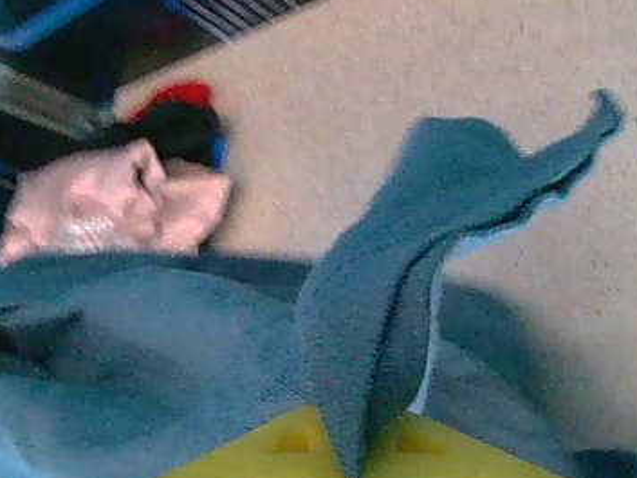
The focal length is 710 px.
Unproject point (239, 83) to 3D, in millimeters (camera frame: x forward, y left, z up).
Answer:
(768, 86, 171)

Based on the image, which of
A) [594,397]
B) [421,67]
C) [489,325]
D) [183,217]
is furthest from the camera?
[183,217]

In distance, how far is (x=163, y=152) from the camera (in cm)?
71.0

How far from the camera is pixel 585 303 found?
17.66 inches

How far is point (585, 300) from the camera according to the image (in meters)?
0.449

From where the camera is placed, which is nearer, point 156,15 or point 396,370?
point 396,370

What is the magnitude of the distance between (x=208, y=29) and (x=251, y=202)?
0.734 ft

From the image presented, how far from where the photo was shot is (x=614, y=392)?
1.391 ft

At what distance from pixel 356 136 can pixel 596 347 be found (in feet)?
0.928

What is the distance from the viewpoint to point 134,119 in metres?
0.758

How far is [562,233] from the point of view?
471 millimetres

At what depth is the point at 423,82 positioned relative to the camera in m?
0.588

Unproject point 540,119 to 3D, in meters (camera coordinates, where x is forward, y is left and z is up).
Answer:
(0.503, -0.162, 0.087)

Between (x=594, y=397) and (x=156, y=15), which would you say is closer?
(x=594, y=397)

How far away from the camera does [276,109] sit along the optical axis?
71.1 centimetres

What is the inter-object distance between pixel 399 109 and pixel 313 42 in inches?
6.04

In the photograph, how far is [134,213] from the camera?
0.675 metres

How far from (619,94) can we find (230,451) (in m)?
0.460

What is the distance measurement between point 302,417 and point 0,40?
2.927 ft

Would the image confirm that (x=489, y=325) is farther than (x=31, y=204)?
No

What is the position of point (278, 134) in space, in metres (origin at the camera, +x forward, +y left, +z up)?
(0.698, 0.039, 0.104)

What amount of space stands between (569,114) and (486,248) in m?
0.112

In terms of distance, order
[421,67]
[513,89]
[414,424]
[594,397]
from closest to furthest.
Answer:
[414,424], [594,397], [513,89], [421,67]
